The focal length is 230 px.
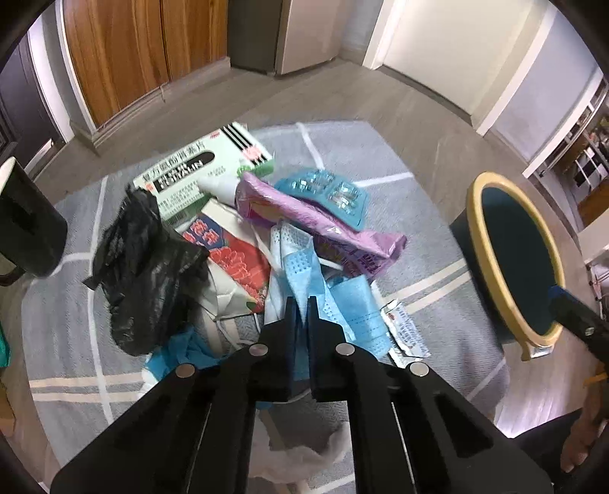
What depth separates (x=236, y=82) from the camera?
713 millimetres

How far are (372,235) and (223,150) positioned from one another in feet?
0.518

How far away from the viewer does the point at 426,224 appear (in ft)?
0.720

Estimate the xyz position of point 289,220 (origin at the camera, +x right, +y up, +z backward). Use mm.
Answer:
(-8, 17, -138)

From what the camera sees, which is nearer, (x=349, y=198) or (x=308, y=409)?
(x=308, y=409)

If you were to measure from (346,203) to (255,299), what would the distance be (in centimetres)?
9.7

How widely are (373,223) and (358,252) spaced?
0.274 feet

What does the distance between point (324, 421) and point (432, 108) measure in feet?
4.348

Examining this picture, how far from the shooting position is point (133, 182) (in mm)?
180

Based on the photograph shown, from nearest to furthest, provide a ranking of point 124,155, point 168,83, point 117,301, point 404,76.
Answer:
point 117,301
point 124,155
point 168,83
point 404,76

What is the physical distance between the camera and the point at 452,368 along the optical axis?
15.6 cm

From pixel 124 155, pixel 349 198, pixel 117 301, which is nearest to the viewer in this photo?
pixel 117 301

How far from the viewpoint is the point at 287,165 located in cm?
22.9

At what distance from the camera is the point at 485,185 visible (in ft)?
0.771

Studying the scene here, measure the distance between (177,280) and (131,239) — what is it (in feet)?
0.134

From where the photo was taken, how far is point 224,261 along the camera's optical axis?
160mm

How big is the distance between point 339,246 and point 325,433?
13.4 centimetres

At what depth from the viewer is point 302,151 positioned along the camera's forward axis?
0.788 feet

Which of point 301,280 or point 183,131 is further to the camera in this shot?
point 183,131

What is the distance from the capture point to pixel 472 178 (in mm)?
682

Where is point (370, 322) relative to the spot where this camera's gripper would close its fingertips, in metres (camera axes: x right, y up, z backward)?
(0.042, -0.009, -0.002)

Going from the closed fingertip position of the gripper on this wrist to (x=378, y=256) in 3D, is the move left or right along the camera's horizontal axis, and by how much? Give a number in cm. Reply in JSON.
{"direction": "right", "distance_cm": 4.7}

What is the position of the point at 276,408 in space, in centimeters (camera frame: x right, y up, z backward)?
(-1.8, -11.1, -13.6)

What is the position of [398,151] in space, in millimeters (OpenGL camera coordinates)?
(302, 306, -646)

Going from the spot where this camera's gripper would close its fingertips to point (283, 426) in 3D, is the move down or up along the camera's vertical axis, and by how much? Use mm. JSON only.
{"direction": "down", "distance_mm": 90}

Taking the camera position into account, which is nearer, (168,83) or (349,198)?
(349,198)

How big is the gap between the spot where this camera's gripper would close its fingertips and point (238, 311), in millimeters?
46
